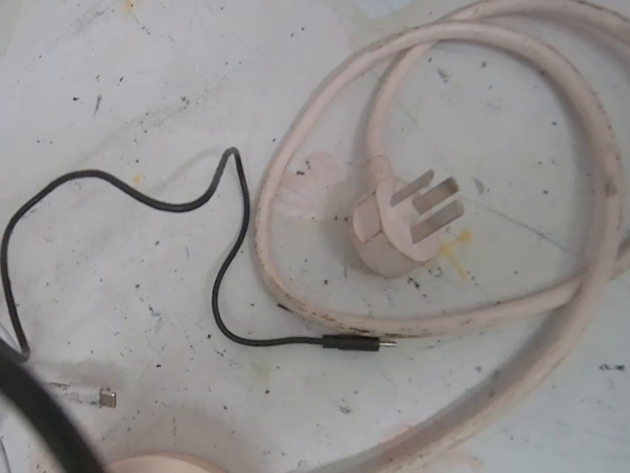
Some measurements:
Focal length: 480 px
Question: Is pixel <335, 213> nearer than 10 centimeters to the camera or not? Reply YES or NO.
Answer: NO

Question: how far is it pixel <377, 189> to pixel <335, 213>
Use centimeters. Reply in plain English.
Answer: The real-world distance between pixel <377, 189> and pixel <335, 213> is approximately 3.2 centimeters.

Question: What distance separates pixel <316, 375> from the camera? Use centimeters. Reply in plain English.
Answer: The distance from the camera to pixel <316, 375> is 22.1 centimeters.

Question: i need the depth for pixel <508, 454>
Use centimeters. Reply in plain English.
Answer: Judging by eye, pixel <508, 454> is 21.8 centimeters from the camera.

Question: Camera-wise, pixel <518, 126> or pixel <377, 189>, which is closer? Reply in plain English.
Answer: For pixel <518, 126> versus pixel <377, 189>, closer to the camera is pixel <377, 189>.

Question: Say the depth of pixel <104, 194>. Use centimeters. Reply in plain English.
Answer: The scene depth at pixel <104, 194> is 24.2 centimeters.

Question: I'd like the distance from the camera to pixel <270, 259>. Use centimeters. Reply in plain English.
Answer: The range from the camera to pixel <270, 259> is 22.9 centimeters.

